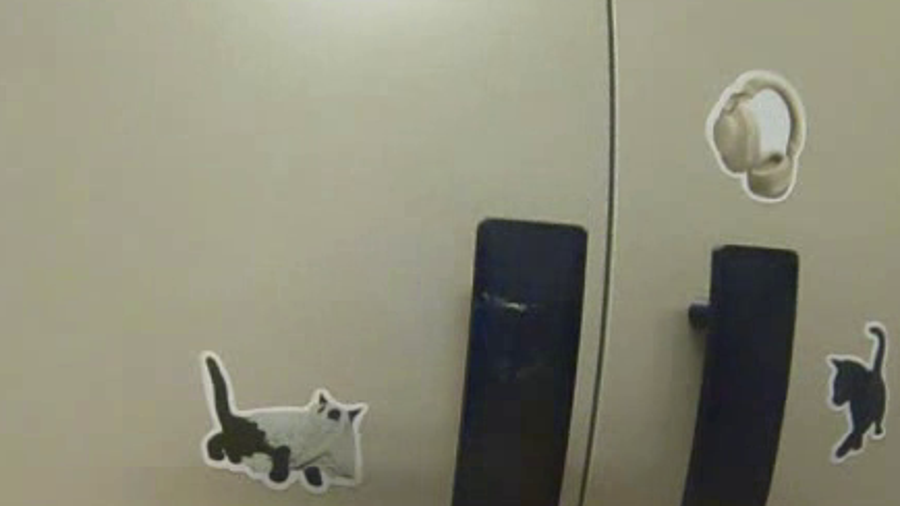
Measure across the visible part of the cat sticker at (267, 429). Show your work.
Actual span ~ 4.8 cm
Opposite edges: (205, 409), (361, 460)
Span in the image = sqrt((361 - 205)**2 + (460 - 409)**2) = 164 px
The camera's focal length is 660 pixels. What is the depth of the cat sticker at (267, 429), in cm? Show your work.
Distance = focal length * actual span / span in the image = 660 * 4.8 / 164 = 19.3 cm
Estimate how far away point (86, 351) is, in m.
0.184
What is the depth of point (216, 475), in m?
0.182
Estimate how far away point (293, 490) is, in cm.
18.2
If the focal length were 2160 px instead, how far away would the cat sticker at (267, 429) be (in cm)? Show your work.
Distance = focal length * actual span / span in the image = 2160 * 4.8 / 164 = 63.2 cm
